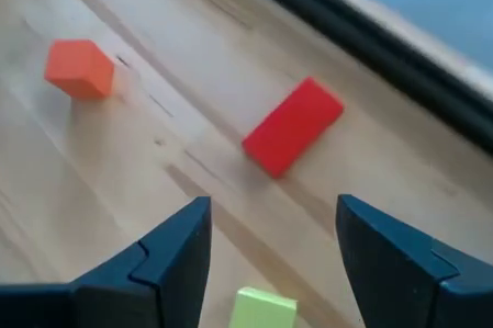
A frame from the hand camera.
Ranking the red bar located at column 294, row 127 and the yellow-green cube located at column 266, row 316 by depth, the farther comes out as the red bar.
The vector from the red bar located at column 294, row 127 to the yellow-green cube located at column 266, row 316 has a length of 10.6 cm.
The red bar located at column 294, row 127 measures 3.1 cm across.
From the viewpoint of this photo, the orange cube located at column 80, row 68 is 23.1 cm away.
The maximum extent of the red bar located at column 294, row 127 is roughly 6.4 cm.
